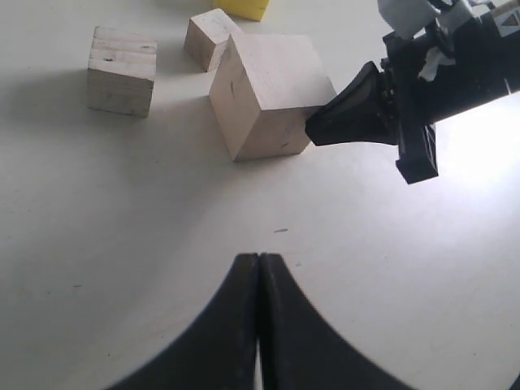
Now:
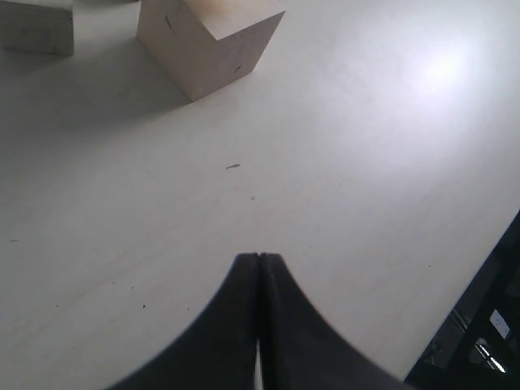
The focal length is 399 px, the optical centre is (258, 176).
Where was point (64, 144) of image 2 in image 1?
[131, 197]
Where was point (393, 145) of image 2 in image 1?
[439, 222]
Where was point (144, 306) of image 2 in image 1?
hidden
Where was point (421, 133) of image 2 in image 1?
[467, 213]
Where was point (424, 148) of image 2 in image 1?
[470, 228]
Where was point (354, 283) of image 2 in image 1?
[396, 365]
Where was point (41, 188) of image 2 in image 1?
[106, 237]
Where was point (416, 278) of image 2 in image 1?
[460, 365]
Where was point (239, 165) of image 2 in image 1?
[287, 230]
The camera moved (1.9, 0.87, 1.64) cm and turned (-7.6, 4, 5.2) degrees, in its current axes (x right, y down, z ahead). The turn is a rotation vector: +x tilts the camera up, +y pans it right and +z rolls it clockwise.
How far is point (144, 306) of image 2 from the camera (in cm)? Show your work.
In image 1: hidden, so can't triangulate
Depth by eye ≈ 27.1 cm
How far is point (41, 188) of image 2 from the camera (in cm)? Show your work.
In image 1: (106, 237)
Lens distortion: small
Without the rotation = (106, 237) rotated by (7.6, -4, -5.2) degrees = (79, 200)
Disparity in x = 79 - 41 = 38 px
Pixels from centre = 79 - 258 = -179 px
Depth = (focal length * move right - pixels from centre * move ahead) / disparity = (399 * 1.9 - (-179) * 1.64) / 38 = (758.1 - (-293.56)) / 38 = 1051.66 / 38 = 27.7 cm
